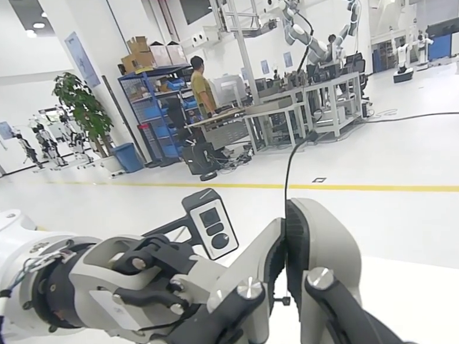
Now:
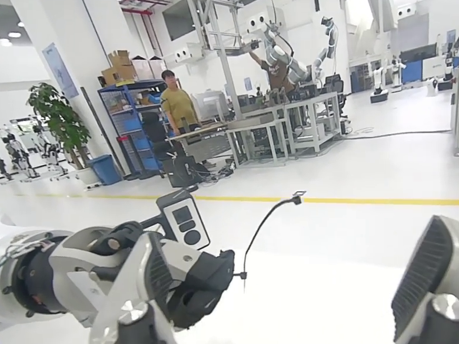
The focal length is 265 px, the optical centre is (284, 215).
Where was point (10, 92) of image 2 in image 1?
[38, 83]
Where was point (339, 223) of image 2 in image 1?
[361, 210]
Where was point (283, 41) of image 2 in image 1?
[302, 19]
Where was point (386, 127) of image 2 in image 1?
[411, 108]
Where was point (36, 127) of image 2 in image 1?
[62, 117]
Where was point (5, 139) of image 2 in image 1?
[35, 129]
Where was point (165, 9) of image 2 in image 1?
out of view
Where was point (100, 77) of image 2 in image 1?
[120, 65]
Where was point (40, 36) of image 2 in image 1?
[62, 25]
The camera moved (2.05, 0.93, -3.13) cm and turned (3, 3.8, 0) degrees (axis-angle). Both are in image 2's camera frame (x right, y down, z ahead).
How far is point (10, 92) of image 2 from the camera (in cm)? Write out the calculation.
In image 1: (38, 83)
Lens distortion: small
Corrected for the turn = (38, 83) rotated by (-3, -3.8, 0) degrees = (10, 92)
Parallax in x = 10 − 10 = 0 px, too small to triangulate
Depth ≈ 538.3 cm
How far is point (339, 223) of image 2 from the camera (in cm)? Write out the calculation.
In image 1: (361, 210)
Lens distortion: small
Corrected for the turn = (361, 210) rotated by (-3, -3.8, 0) degrees = (342, 224)
Parallax in x = 342 − 339 = 3 px, too small to triangulate
Depth ≈ 203.8 cm
